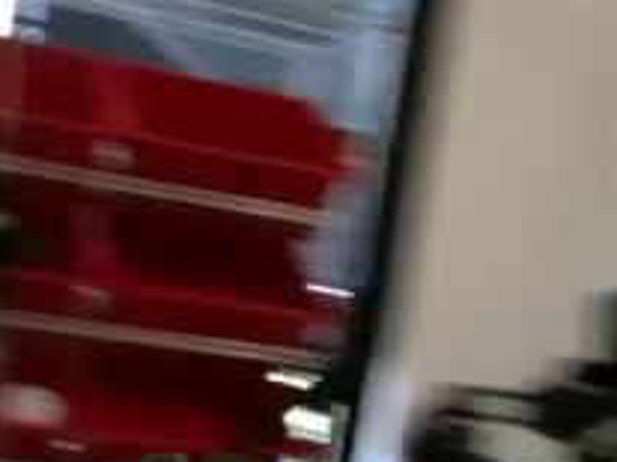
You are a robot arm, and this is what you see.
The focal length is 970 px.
I need the actual distance from point (535,320) to point (582,25), not the on-screen one. (Unit: metres)
=> 0.65
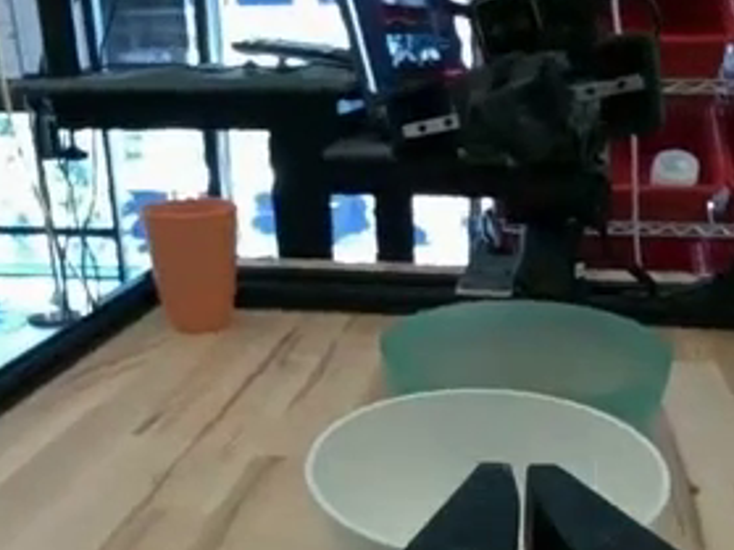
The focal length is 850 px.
I need the actual distance from point (656,119) to point (469,114), not the on-screen one. (Unit: metres)
=> 0.12
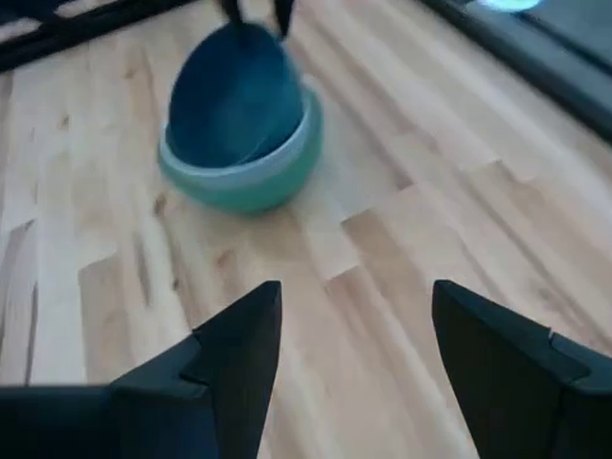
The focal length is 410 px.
I need the actual distance from point (245,23) to point (320,395), not the on-screen one. (Unit: metres)
=> 0.32
